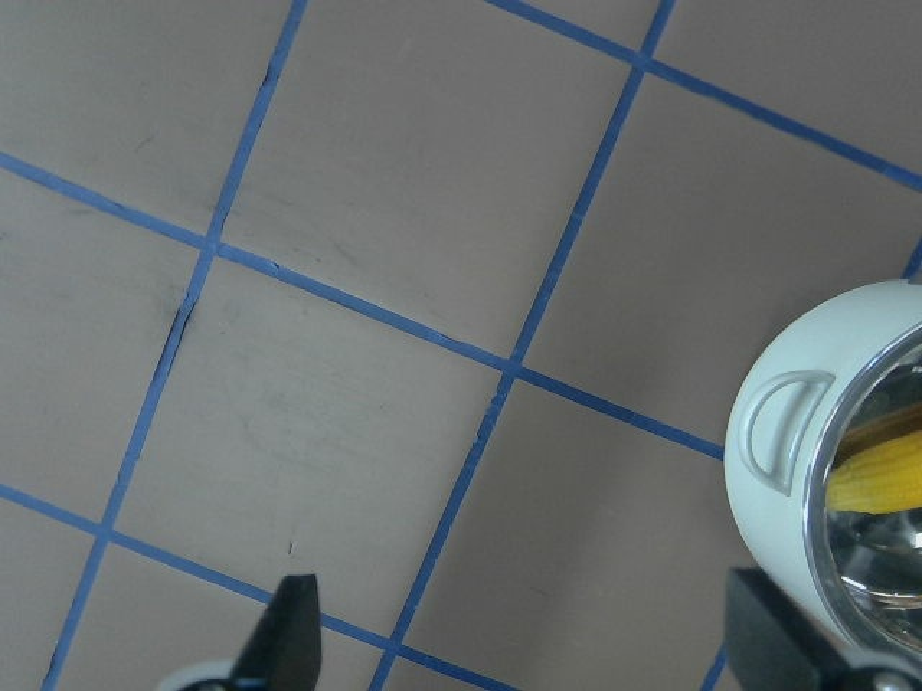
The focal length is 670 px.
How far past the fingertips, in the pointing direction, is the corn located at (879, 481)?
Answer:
262 mm
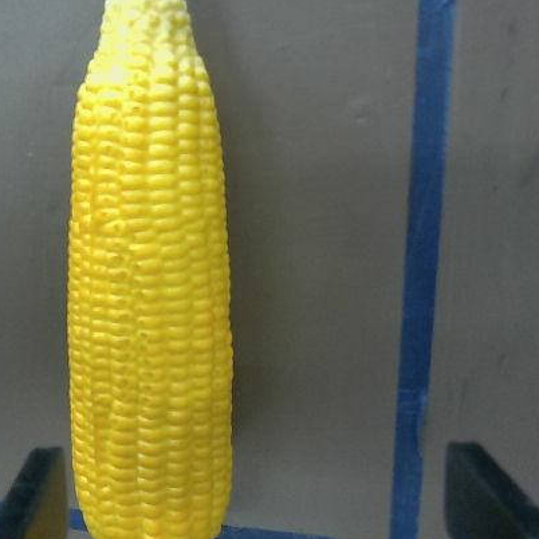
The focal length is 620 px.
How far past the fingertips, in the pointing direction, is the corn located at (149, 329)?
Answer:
11 mm
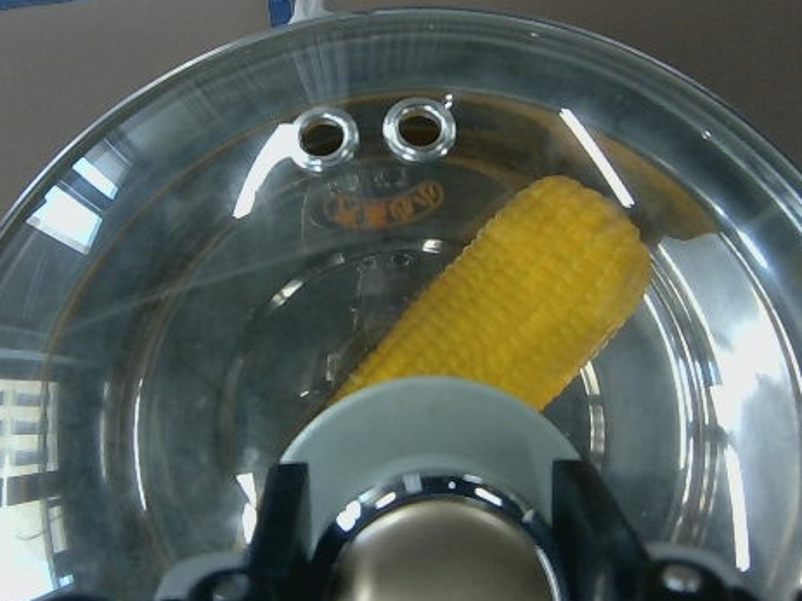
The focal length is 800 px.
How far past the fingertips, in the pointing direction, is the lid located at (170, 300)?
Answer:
102 mm
